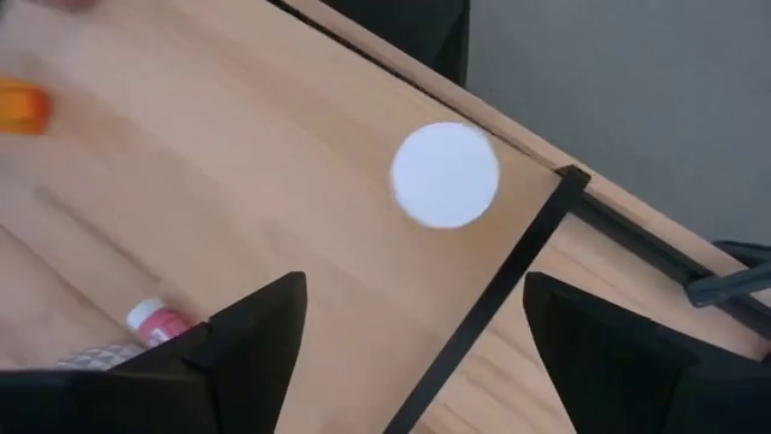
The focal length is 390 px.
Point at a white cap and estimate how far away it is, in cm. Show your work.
Pixel: (151, 305)
Edge pixels: (128, 324), (160, 299)
Size in the image = √((160 - 128)² + (324 - 299)²) = 41 px
Real size ≈ 4.3 cm
Depth = focal length · real size / size in the image = 390 · 4.3 / 41 = 40.9 cm
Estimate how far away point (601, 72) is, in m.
1.10
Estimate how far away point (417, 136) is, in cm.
17.0
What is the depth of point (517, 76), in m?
1.15
